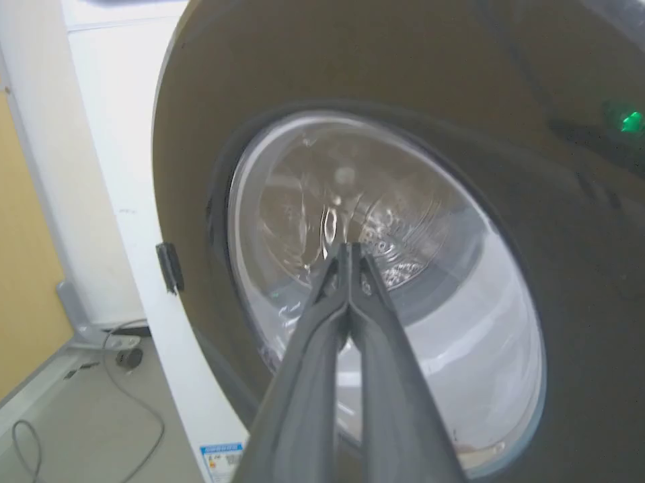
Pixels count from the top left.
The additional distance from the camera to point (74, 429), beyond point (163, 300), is 35.9cm.
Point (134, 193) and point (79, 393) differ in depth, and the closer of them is point (134, 193).
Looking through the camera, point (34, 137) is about 90.0cm away.
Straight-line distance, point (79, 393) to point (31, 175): 60.0cm.
